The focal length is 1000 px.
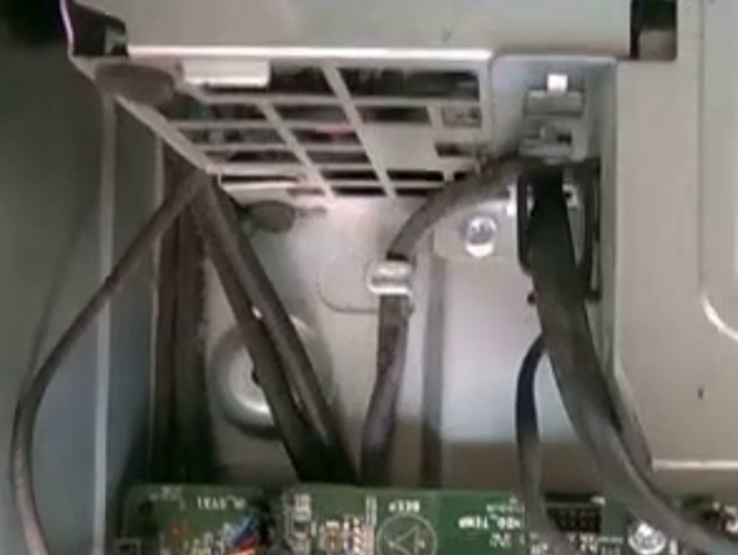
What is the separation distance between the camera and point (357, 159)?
19.0 centimetres

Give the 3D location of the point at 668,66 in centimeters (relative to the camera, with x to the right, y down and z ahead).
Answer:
(3.9, -2.7, 12.9)

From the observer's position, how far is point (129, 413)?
0.22 m

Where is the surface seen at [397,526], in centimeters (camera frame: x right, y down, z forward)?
(0.6, 5.2, 20.5)

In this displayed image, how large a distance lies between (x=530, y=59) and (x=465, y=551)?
0.11 meters

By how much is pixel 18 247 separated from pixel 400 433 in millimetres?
88

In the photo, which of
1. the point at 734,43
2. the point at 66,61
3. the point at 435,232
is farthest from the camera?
the point at 435,232

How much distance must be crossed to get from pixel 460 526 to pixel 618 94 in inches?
4.19

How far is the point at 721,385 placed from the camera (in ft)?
0.40

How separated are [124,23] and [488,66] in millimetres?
49

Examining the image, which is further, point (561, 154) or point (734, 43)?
point (561, 154)

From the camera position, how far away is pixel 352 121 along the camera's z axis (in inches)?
6.58

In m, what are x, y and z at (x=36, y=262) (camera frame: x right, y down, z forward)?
(-0.058, -0.002, 0.187)

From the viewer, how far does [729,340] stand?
12.3cm

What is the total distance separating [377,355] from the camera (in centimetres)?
22.8

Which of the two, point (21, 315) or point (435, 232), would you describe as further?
point (435, 232)

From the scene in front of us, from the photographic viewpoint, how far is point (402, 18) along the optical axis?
0.448 ft

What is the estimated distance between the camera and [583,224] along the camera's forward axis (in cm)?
14.6

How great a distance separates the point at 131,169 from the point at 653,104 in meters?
0.13

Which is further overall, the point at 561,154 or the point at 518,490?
the point at 518,490

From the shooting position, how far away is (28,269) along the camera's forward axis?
18.4 cm

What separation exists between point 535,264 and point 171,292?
0.364 feet

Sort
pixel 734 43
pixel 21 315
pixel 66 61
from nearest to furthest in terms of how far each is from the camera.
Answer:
pixel 734 43
pixel 21 315
pixel 66 61
